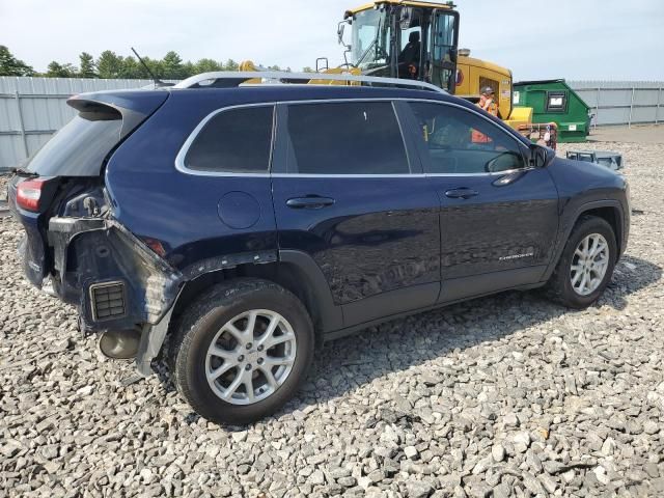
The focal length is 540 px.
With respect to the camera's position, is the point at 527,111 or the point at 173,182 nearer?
the point at 173,182

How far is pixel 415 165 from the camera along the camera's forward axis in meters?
3.58

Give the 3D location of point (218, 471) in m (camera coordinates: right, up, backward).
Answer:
(-0.58, -1.13, -2.72)

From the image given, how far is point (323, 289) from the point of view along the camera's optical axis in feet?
10.5

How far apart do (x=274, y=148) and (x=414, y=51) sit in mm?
7497

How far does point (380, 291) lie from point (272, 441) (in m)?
1.13

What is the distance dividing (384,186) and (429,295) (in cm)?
85

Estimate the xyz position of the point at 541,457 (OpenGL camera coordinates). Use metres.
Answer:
(1.08, -1.07, -2.77)

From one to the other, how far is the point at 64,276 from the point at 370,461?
1855 mm

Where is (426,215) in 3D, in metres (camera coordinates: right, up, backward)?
(0.62, 0.22, -3.53)

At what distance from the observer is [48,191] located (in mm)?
2869

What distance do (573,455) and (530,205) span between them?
1.89m

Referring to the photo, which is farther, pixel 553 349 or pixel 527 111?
pixel 527 111

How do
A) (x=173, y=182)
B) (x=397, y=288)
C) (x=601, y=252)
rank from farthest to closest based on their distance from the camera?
1. (x=601, y=252)
2. (x=397, y=288)
3. (x=173, y=182)

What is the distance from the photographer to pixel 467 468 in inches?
107

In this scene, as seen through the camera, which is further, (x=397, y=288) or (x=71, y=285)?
(x=397, y=288)

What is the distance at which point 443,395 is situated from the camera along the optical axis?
3334mm

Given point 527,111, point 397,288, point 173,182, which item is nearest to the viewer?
point 173,182

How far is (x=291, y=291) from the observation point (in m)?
3.25

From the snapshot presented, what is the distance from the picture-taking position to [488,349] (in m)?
3.90

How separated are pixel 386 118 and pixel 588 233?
2151mm

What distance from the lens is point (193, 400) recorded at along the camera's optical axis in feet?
9.51

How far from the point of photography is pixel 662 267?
5664 millimetres
